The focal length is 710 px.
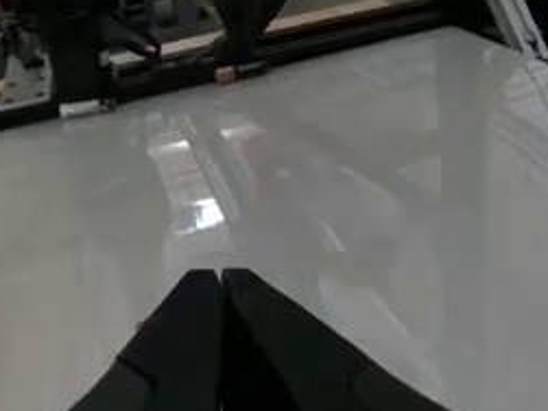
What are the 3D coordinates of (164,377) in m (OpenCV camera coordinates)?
(-0.011, 0.017, 0.070)

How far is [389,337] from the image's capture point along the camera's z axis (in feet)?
1.10

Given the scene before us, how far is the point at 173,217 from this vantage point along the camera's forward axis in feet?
1.48

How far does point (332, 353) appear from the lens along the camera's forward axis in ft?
0.26

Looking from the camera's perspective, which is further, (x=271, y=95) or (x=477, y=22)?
(x=477, y=22)

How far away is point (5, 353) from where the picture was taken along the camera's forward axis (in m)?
0.34

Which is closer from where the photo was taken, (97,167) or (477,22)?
(97,167)

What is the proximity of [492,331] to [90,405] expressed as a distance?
0.29m

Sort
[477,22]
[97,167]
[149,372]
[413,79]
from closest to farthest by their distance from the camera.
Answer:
[149,372] < [97,167] < [413,79] < [477,22]

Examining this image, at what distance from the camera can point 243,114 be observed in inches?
23.29

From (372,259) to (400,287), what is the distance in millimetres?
28

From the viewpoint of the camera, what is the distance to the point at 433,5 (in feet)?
2.35

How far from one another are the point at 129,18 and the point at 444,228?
38.8 cm

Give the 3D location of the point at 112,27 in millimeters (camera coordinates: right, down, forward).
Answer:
(-153, -168, 647)

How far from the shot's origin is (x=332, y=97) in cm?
60.2

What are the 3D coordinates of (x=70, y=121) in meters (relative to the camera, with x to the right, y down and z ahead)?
(-0.188, -0.077, 0.632)

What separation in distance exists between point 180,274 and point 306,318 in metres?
0.31

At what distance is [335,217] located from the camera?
1.419ft

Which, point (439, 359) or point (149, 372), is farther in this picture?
point (439, 359)

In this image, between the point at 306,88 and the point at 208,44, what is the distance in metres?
0.14

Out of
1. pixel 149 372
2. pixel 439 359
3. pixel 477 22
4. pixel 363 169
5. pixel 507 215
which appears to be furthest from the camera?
pixel 477 22

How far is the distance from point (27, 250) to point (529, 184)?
0.31m

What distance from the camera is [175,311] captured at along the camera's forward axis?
0.291ft
